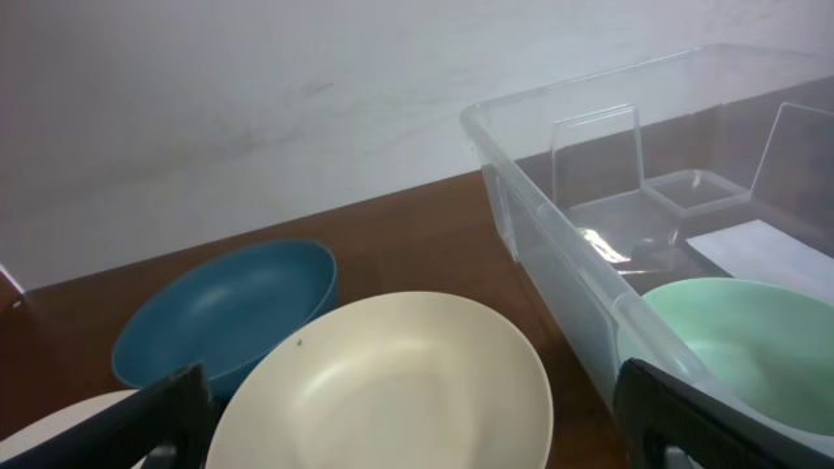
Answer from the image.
To line up with the mint green bowl at (753, 327), the gripper should sidestep right.
In the photo, the round cream shallow bowl at (404, 384) appears, relative to the mint green bowl at (753, 327), more to the left.
